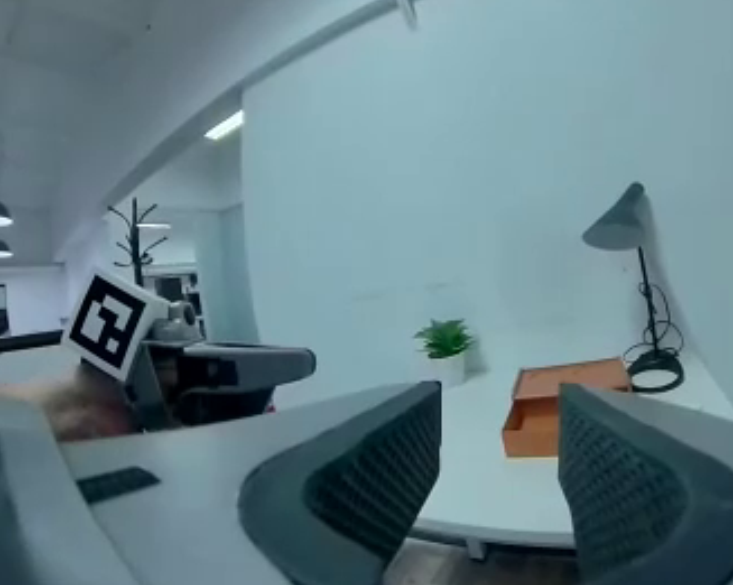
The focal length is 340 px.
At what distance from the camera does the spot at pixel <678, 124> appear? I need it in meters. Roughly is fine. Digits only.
0.55
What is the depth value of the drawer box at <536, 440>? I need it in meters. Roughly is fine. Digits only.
0.54
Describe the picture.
A wide-angle view past two dark textured gripper jaws shows a white table with a potted green plant, an orange-brown box and a desk lamp against a pale wall, with another gripper and a square black-and-white marker on the left.
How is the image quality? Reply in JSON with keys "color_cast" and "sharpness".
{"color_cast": "cool blue-green", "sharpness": "slightly soft"}
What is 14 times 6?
84
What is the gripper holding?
The gripper isn't holding anything; its jaws are open and empty.
